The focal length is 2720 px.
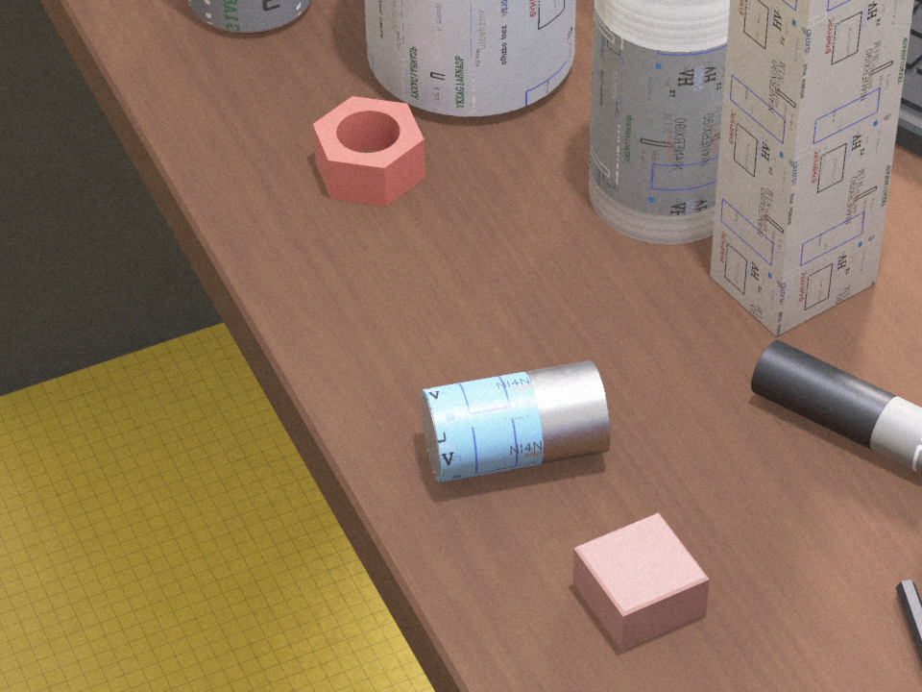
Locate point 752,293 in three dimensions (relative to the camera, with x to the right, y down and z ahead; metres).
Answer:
(0.108, -0.019, 1.005)

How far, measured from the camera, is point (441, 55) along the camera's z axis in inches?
41.88

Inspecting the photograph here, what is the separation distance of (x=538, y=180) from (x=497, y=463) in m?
0.163

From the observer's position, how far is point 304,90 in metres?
1.106

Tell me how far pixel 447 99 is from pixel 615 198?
0.089 meters

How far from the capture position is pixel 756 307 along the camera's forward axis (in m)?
1.007

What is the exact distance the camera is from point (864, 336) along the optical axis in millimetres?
1004

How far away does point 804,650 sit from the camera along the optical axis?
2.964 ft

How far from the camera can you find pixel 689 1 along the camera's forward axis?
3.147ft

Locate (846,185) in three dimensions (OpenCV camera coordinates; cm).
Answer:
(13.8, -5.7, 97.1)

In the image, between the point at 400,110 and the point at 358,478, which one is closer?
the point at 358,478

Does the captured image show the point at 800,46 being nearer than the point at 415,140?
Yes

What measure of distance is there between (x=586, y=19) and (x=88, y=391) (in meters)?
0.820

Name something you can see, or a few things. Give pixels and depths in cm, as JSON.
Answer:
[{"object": "battery", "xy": [515, 421], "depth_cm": 93.8}, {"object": "block", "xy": [640, 580], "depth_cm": 89.9}]

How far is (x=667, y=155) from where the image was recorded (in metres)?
1.008

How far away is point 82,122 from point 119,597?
306 millimetres

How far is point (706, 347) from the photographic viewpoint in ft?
3.286

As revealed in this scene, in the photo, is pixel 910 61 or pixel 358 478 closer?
pixel 358 478
